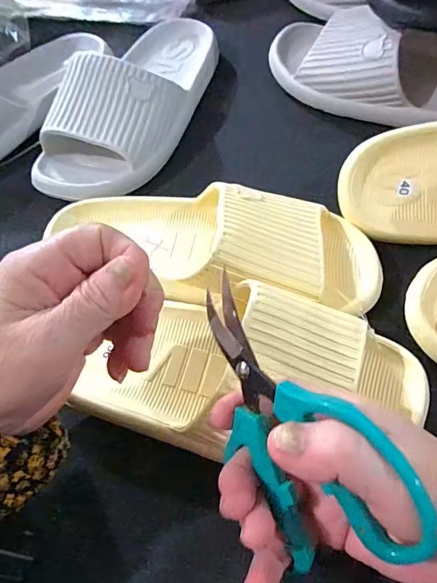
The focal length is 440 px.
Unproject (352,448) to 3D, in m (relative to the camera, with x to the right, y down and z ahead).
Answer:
(0.050, 0.058, 0.156)

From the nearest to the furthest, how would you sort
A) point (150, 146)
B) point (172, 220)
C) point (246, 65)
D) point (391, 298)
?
point (391, 298)
point (172, 220)
point (150, 146)
point (246, 65)

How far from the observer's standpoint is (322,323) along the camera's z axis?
0.841ft

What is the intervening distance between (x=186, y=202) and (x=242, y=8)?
34.9cm

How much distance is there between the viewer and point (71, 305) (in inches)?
7.50

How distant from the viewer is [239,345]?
0.679ft

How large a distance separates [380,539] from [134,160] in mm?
342

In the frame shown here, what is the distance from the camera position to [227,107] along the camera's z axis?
17.93 inches

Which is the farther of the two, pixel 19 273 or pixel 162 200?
pixel 162 200

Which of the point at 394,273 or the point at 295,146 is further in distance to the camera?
the point at 295,146

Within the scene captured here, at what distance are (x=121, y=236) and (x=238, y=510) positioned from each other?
0.448 ft

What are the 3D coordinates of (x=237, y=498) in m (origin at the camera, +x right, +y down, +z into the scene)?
(0.009, 0.094, 0.191)

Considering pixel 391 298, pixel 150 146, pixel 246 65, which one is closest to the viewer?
pixel 391 298

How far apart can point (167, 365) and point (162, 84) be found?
10.50 inches

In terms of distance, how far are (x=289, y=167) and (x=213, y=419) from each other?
0.963 feet

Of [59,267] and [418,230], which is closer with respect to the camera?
[59,267]

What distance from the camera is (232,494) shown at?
192mm

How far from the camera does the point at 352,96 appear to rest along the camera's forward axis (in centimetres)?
41.6

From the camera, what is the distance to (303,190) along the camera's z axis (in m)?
0.42

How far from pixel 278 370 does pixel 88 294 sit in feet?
0.35

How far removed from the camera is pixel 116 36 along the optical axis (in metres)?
0.57

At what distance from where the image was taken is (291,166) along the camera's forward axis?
430 millimetres

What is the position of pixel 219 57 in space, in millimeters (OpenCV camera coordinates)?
(2, -257, 504)
